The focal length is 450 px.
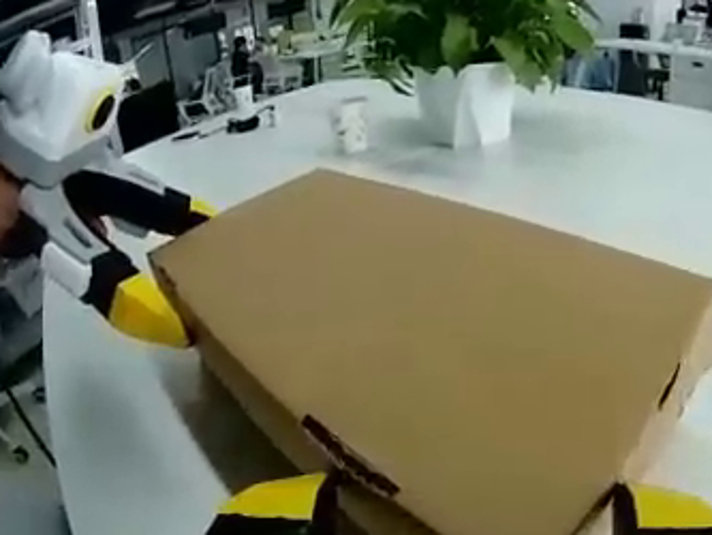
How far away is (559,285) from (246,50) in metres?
6.866

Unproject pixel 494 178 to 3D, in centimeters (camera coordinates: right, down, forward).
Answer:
(16.5, -10.8, 51.9)

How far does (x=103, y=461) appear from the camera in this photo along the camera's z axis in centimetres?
25.2

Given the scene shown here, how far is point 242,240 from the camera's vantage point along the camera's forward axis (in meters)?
0.253

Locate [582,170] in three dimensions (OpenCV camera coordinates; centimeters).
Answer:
(28.0, -12.5, 50.6)

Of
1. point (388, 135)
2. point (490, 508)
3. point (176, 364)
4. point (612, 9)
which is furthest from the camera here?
point (612, 9)

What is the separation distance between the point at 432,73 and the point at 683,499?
614 mm

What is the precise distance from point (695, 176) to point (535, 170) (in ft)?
0.705

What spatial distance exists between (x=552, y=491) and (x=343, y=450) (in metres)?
0.056

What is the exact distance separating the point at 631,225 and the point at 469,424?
35.4cm

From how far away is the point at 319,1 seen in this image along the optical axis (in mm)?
5900

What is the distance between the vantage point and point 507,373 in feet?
0.407

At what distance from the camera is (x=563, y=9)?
1.642 ft

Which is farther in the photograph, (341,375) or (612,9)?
(612,9)

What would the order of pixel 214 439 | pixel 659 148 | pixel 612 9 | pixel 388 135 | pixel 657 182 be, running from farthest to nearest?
pixel 612 9 → pixel 388 135 → pixel 659 148 → pixel 657 182 → pixel 214 439

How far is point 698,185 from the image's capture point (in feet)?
1.378

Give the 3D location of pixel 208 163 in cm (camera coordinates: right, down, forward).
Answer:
(-30.6, -20.4, 86.8)

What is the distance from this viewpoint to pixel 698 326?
0.379 feet

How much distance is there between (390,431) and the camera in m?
0.118

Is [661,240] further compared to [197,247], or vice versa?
[661,240]

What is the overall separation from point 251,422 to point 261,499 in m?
0.179

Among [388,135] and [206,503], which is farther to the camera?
[388,135]

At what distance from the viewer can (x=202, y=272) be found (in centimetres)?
23.0
